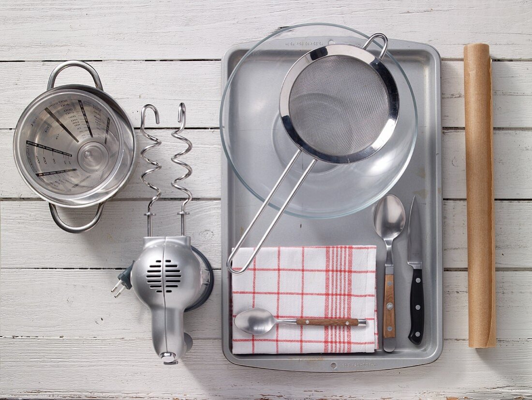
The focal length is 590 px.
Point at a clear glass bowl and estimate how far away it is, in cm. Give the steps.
Location: (275, 146)
Opposite edges: (228, 55), (379, 197)
Apparent size = sqrt((379 - 228)^2 + (197 - 55)^2) = 207 px
Real size: about 25.3 cm
Depth = focal length * real size / apparent size = 590 * 25.3 / 207 = 72.1 cm
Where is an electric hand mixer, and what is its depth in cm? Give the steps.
Location: (169, 265)
Opposite edges: (154, 107), (170, 362)
Apparent size = sqrt((170 - 154)^2 + (362 - 107)^2) = 256 px
Real size: about 29.4 cm
Depth = focal length * real size / apparent size = 590 * 29.4 / 256 = 67.8 cm
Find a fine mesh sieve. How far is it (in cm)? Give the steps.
Location: (332, 115)
Opposite edges: (232, 272), (383, 36)
Apparent size = sqrt((383 - 232)^2 + (272 - 36)^2) = 280 px
Real size: about 33.5 cm
Depth = focal length * real size / apparent size = 590 * 33.5 / 280 = 70.6 cm
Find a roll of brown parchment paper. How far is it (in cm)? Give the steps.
Location: (479, 194)
Opposite edges: (477, 43), (480, 347)
Apparent size = sqrt((480 - 477)^2 + (347 - 43)^2) = 304 px
Real size: about 38.2 cm
Depth = focal length * real size / apparent size = 590 * 38.2 / 304 = 74.1 cm
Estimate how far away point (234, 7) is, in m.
0.771
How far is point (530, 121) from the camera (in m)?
0.769
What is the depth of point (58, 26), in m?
0.774
